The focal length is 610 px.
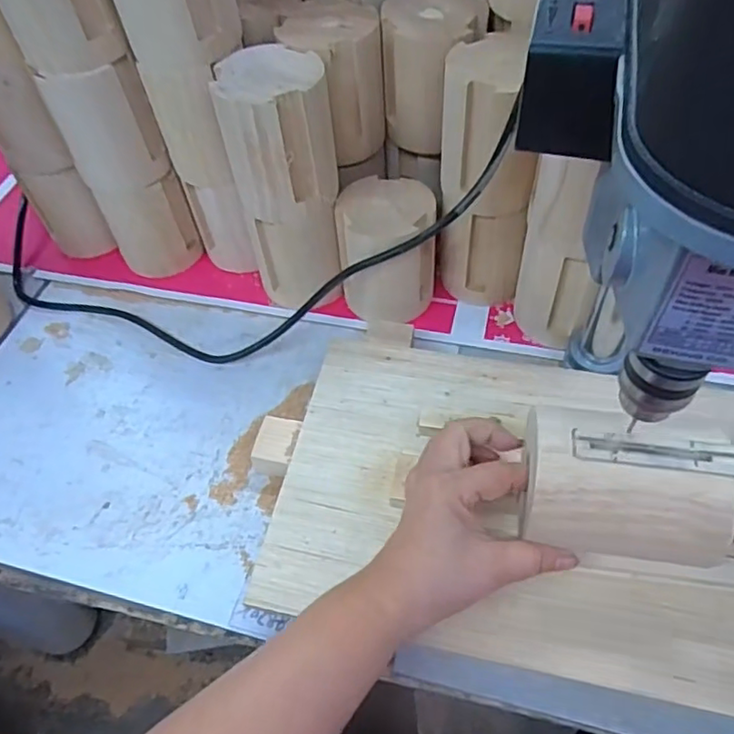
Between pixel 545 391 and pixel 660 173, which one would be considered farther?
pixel 545 391

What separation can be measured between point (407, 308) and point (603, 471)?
24.7 centimetres

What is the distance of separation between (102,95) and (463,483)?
0.388 meters

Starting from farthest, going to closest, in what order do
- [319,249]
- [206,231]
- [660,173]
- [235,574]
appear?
[206,231], [319,249], [235,574], [660,173]

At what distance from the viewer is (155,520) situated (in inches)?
17.30

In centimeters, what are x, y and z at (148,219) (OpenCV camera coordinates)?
(-19.6, -13.2, 54.6)

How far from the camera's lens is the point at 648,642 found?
34.3 cm

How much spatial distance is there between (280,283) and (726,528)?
1.244 feet

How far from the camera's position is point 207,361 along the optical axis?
0.527 meters

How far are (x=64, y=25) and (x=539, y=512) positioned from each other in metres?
0.442

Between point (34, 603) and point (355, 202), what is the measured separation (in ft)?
2.837

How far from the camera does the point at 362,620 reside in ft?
1.016

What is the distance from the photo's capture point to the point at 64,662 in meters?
1.039

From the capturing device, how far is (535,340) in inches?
20.27

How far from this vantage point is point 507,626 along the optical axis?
360 millimetres

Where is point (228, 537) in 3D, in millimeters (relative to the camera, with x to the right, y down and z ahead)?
(-97, 120, 429)

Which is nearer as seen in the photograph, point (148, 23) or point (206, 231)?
point (148, 23)

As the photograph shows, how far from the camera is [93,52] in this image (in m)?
0.437

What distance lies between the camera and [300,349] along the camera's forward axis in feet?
1.719

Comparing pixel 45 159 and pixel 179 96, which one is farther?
pixel 45 159

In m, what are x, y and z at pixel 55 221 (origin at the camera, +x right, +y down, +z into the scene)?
(-0.299, -0.140, 0.587)

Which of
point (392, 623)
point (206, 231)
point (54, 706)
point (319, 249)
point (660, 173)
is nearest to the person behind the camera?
point (660, 173)

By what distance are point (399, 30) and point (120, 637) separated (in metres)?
1.003
